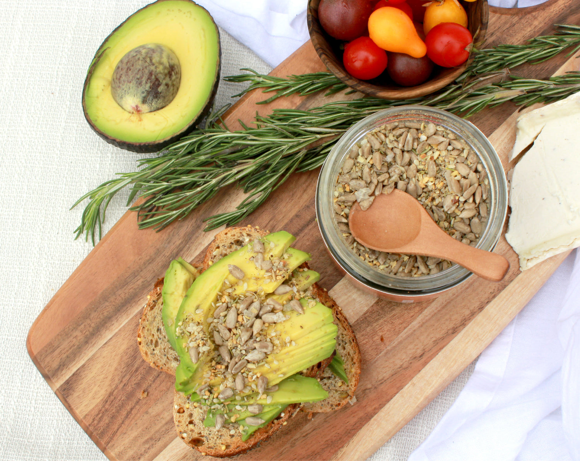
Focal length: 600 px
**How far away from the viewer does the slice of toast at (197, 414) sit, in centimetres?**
34 cm.

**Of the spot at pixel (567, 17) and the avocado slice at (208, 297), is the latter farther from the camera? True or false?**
False.

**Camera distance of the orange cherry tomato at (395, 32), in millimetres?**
304 mm.

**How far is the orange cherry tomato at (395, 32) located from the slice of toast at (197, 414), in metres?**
0.23 m.

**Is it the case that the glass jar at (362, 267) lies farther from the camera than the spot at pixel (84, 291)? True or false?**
False.

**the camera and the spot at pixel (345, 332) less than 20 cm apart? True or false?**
False.

